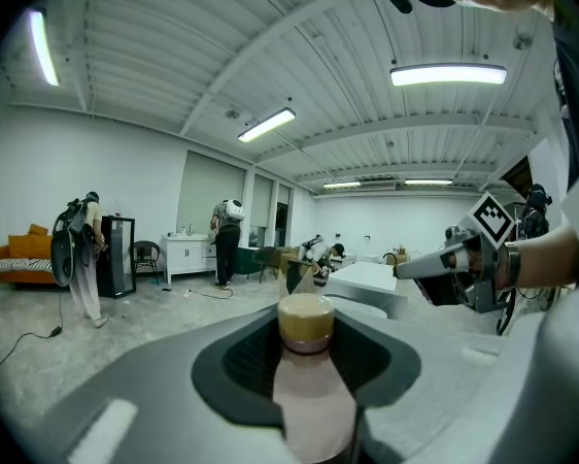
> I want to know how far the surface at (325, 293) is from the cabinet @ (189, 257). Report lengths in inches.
102.5 inches
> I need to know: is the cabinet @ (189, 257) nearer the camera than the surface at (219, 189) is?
Yes
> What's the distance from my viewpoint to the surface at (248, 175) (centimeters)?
386.1 centimeters
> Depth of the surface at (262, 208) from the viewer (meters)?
4.473 meters
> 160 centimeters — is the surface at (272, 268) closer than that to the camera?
No
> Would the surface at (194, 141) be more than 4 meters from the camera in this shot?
No
